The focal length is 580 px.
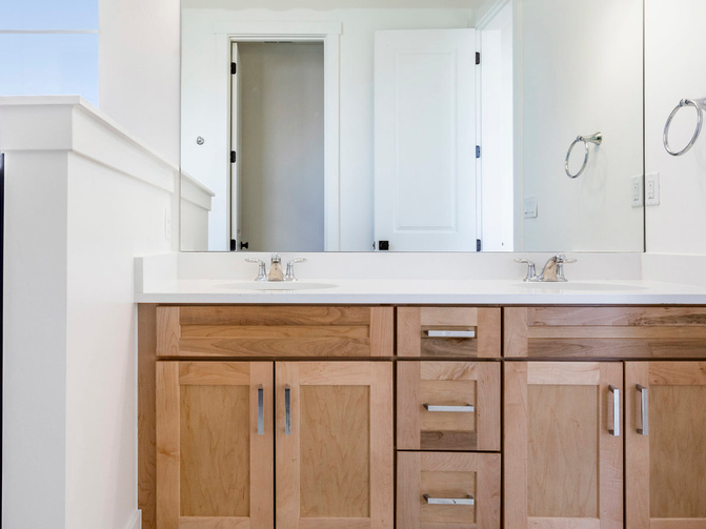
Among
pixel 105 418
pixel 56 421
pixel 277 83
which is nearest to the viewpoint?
pixel 56 421

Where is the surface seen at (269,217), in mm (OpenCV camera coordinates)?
(-295, -166, 2007)

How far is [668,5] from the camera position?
6.61 feet

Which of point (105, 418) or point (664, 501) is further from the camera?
point (664, 501)

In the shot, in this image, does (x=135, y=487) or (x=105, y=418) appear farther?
(x=135, y=487)

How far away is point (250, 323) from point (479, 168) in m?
1.01

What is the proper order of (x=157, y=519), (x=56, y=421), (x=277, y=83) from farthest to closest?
(x=277, y=83) > (x=157, y=519) > (x=56, y=421)

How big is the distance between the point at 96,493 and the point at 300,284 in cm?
93

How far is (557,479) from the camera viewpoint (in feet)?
5.33

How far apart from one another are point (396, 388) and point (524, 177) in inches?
37.4

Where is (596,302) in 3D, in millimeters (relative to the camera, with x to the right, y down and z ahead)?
(624, 96, 1619)

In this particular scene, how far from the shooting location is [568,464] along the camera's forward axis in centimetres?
163

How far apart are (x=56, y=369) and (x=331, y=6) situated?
156 cm

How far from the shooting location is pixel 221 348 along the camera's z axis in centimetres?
153

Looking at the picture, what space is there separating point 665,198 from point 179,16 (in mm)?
1750

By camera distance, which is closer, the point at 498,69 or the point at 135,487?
the point at 135,487

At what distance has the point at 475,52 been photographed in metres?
2.06

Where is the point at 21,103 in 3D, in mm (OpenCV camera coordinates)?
(-567, -276, 924)

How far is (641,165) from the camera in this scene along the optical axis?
215 centimetres

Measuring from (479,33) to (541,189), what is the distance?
1.92 feet

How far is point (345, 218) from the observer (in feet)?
6.69

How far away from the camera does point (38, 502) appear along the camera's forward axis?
0.97 metres

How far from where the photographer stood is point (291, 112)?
199 centimetres
